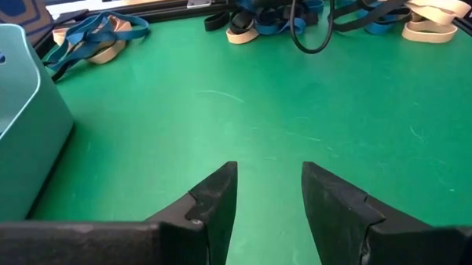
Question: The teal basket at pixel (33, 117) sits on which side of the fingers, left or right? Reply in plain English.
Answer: Measured against the claw, the teal basket at pixel (33, 117) lies left.

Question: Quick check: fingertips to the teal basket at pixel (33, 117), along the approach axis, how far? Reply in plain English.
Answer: The gripper's remaining advance to be level with the teal basket at pixel (33, 117) is 0.139 m.

